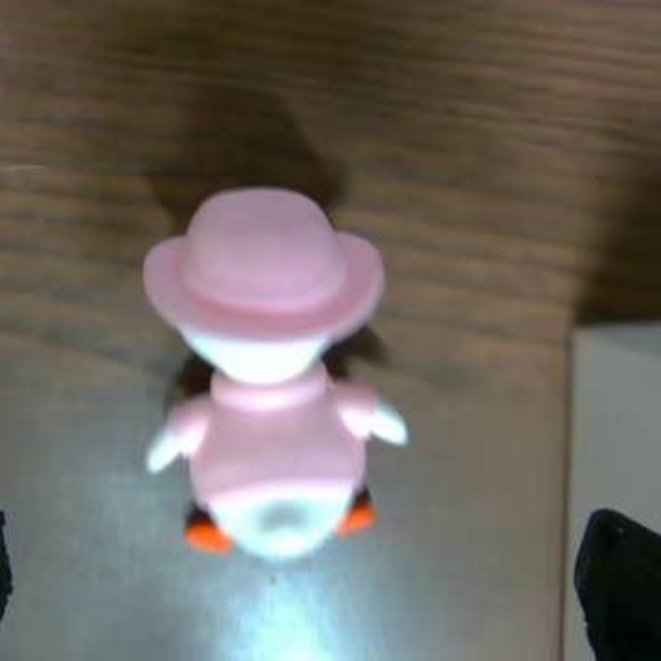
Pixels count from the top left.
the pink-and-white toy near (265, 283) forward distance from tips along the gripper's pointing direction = 6.9 cm.
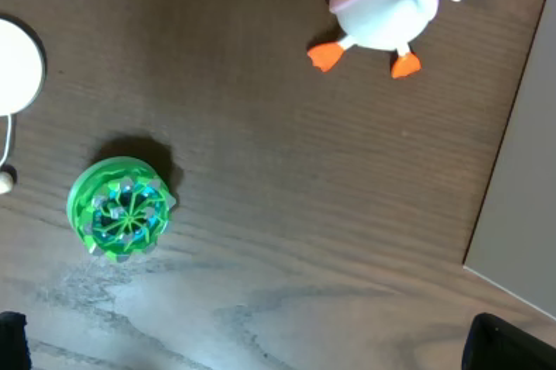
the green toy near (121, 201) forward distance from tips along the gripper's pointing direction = 12.9 cm.
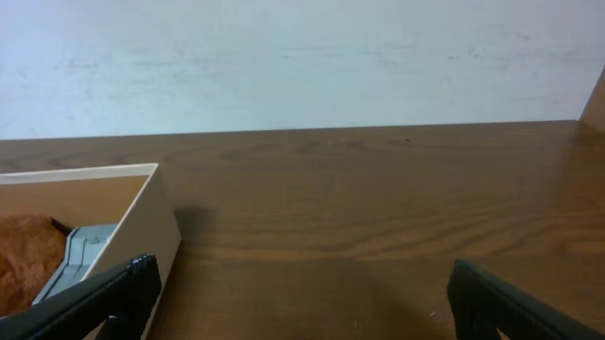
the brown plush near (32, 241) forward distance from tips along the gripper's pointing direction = 13.1 cm.
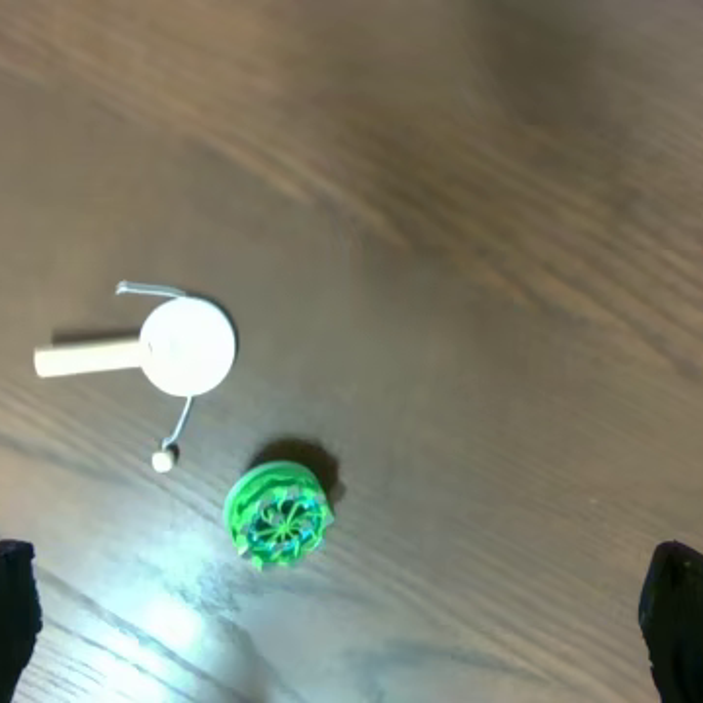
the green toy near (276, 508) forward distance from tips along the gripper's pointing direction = 17.2 cm.
